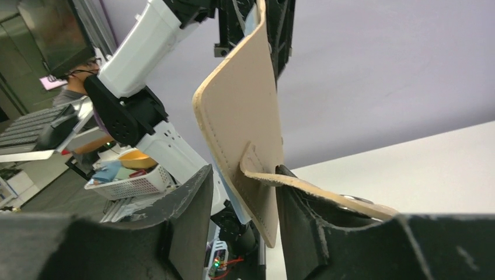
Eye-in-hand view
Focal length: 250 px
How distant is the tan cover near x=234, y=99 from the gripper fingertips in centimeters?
5.5 centimeters
